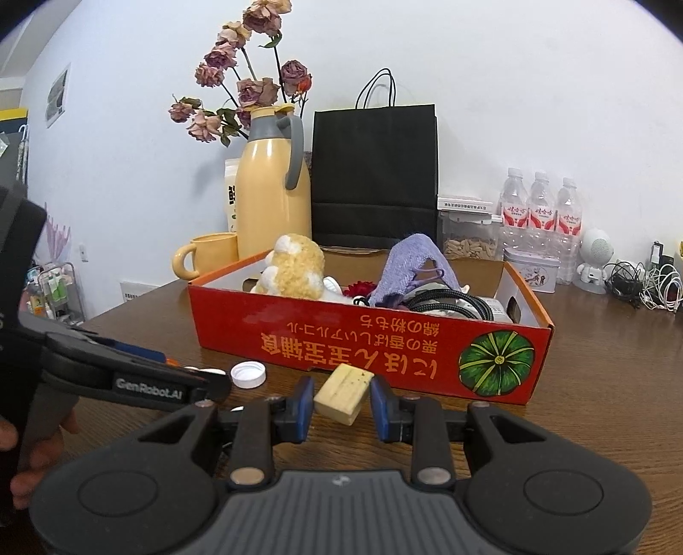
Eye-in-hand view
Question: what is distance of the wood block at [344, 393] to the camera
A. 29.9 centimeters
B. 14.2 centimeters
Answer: B

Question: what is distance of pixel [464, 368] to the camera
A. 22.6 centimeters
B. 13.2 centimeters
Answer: A

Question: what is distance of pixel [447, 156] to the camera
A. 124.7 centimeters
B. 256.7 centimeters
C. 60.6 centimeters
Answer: C

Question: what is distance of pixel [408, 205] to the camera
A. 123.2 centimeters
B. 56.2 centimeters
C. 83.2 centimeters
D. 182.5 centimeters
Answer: B

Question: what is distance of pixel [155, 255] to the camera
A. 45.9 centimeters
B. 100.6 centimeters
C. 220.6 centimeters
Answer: B

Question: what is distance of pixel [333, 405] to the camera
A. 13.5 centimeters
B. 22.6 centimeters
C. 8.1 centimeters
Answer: A

